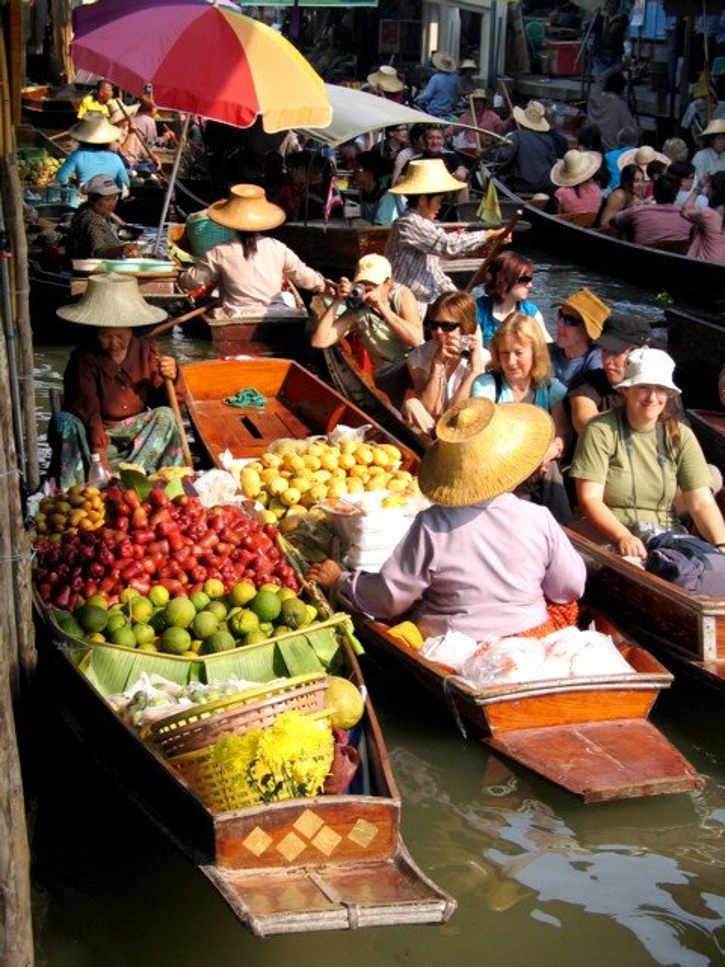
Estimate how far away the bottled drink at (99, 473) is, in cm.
682.2
